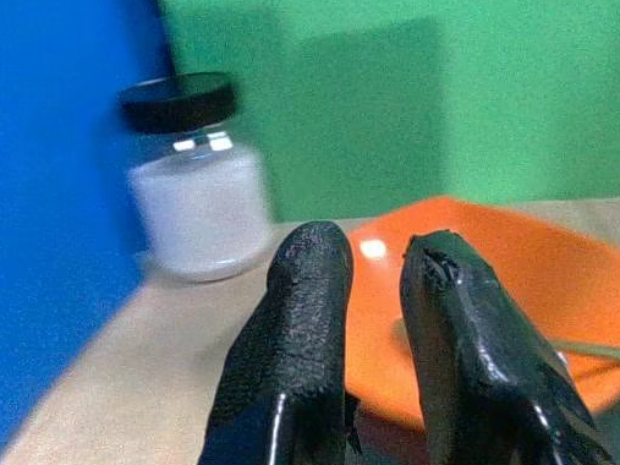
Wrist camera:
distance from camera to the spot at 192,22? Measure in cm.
43.0 cm.
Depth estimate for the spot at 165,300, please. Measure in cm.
42.5 cm.
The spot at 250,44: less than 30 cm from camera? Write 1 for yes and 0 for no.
0
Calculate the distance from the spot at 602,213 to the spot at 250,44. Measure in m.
0.357 m.
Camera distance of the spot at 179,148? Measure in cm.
38.0 cm.
